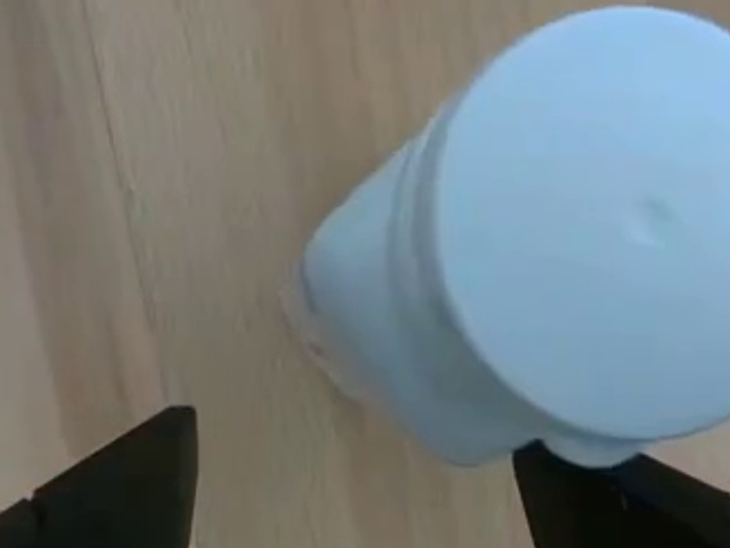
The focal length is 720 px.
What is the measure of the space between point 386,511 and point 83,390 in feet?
0.561

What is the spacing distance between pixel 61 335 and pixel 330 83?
0.177 m

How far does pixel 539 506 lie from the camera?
0.099m

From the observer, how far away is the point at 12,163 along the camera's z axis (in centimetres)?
27.3

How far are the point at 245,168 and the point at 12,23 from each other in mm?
191

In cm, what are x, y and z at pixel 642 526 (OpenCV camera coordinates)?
(2.9, 2.6, 7.6)

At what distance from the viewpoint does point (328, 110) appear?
0.149 m

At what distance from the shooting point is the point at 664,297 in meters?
0.066

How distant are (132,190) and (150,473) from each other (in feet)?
0.249

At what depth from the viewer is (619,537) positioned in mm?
80

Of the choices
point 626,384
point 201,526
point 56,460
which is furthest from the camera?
point 56,460

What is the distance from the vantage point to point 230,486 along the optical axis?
0.139m

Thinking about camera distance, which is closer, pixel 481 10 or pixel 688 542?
pixel 688 542

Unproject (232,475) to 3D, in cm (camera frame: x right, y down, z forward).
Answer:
(-2.6, 4.0, 14.0)

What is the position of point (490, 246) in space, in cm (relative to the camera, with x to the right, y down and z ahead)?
(1.1, -0.2, 6.5)

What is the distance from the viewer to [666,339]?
6.6 centimetres

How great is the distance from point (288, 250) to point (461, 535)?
0.068m

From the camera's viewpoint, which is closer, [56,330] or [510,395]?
[510,395]

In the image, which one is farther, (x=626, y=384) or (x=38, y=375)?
(x=38, y=375)

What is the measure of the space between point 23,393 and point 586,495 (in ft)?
0.791

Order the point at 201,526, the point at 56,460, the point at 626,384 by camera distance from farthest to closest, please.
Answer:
the point at 56,460, the point at 201,526, the point at 626,384

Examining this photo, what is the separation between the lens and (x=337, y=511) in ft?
0.469

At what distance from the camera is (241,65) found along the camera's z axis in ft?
0.479
